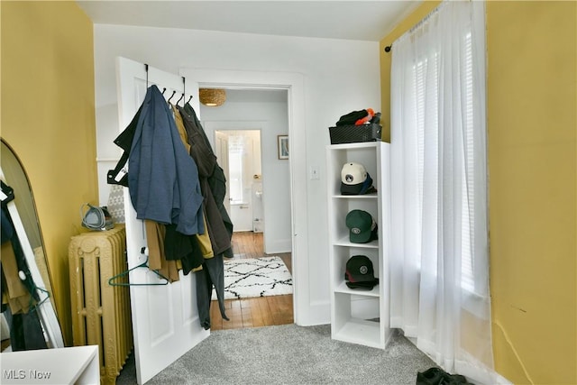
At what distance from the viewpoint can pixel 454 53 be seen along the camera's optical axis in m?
1.85

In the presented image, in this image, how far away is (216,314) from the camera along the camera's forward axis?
3113 millimetres

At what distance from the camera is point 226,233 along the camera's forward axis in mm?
2357

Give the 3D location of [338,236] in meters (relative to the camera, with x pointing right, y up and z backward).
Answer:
(0.39, -0.34, -2.65)

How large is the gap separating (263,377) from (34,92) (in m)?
2.05

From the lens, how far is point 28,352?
4.15 ft

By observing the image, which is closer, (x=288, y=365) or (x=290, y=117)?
(x=288, y=365)

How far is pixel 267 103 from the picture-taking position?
538 cm

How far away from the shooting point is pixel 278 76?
2.73m

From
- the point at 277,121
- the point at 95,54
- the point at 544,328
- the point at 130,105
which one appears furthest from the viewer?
the point at 277,121

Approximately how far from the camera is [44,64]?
1.84m

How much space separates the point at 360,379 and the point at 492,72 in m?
1.88

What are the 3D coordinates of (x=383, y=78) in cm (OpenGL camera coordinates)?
(80, 96, -288)

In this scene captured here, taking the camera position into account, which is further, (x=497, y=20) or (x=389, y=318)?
(x=389, y=318)

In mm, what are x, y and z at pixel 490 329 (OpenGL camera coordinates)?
(1069, -724, -1803)

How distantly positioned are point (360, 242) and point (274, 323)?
3.46 feet

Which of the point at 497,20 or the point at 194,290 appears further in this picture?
the point at 194,290

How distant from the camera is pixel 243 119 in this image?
529 cm

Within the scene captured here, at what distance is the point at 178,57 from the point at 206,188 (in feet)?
3.55

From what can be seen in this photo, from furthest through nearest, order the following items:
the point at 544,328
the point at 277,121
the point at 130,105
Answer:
the point at 277,121 > the point at 130,105 > the point at 544,328

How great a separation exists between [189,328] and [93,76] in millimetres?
1936

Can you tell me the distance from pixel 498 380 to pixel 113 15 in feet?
10.6

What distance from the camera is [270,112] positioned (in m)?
5.39
